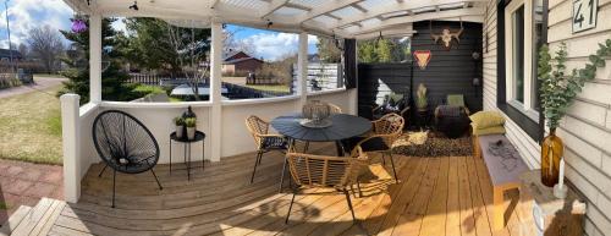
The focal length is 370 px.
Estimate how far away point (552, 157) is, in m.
1.985
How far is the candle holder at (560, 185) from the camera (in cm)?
182.2
